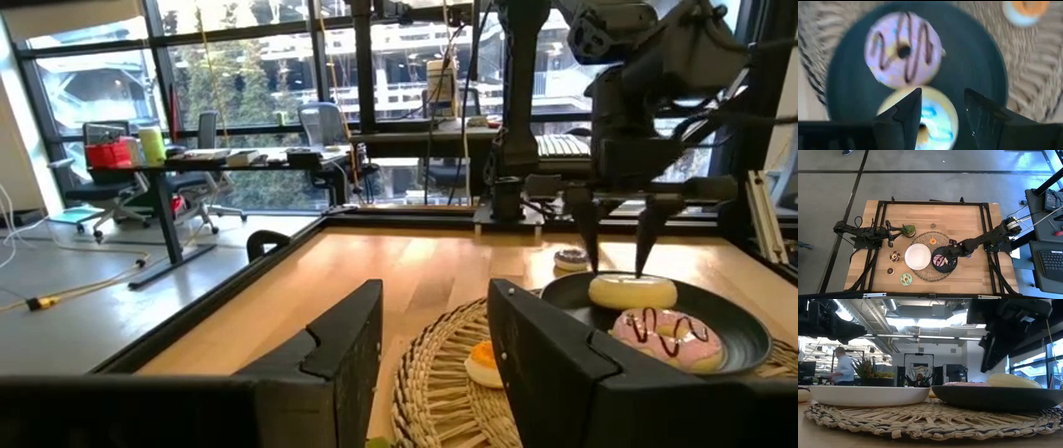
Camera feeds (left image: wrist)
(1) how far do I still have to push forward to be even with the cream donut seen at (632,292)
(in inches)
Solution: It's 11.0 inches.
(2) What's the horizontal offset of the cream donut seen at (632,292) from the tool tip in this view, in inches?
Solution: 9.1 inches to the right, approximately.
